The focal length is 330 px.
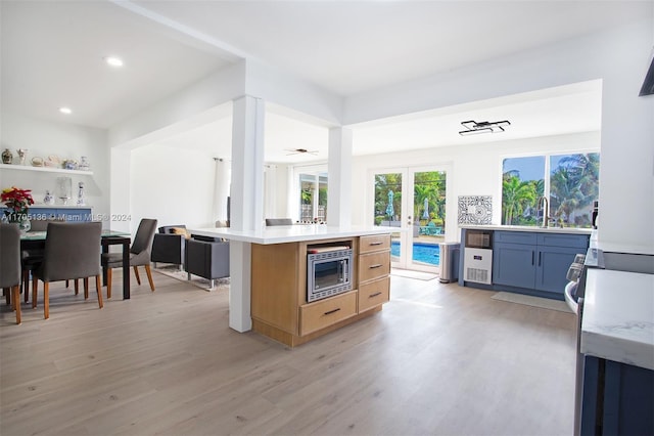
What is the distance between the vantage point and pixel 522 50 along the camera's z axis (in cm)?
265

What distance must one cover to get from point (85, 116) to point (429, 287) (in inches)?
225

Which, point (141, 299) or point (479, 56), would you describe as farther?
point (141, 299)

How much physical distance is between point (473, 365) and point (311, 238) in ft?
4.80

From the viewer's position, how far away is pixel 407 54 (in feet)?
9.05

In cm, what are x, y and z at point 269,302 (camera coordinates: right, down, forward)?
(-48, 71, 273)

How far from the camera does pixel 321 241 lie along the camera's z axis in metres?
2.78

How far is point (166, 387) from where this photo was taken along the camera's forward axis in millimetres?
1950

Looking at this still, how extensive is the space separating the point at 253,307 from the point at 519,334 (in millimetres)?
2385

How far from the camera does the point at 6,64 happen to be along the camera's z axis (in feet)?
10.4

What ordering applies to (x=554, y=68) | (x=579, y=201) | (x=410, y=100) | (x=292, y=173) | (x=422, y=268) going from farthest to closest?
(x=292, y=173) > (x=422, y=268) > (x=579, y=201) > (x=410, y=100) > (x=554, y=68)

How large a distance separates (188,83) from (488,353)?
378 centimetres

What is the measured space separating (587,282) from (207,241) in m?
4.52

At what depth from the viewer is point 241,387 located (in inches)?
77.3

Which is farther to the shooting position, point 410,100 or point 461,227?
point 461,227

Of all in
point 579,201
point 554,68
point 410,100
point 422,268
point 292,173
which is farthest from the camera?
point 292,173

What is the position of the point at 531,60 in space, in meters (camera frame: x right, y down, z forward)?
(1.65, -1.27, 2.63)

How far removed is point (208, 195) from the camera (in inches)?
293

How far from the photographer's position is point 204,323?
3.04m

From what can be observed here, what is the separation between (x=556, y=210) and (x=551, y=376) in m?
3.84

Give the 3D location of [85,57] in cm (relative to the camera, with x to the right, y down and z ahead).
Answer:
(-219, -145, 296)

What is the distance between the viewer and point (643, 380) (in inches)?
20.8

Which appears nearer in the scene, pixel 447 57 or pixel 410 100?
pixel 447 57
